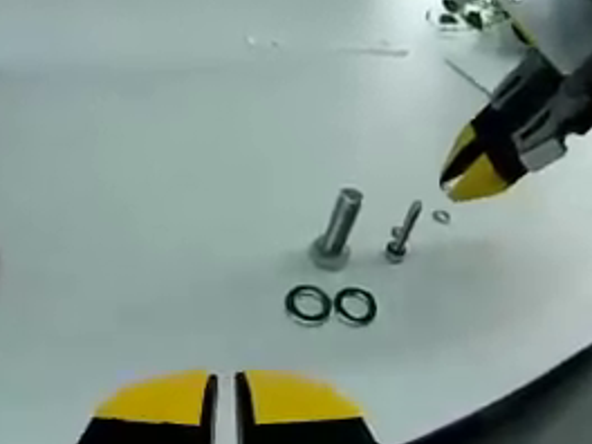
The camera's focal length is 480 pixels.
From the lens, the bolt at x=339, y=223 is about 37 centimetres away.
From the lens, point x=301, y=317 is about 35 centimetres away.
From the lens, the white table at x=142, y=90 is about 53 centimetres away.
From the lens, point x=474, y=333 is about 37 centimetres away.
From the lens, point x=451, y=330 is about 37 centimetres away.
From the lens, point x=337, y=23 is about 84 centimetres away.
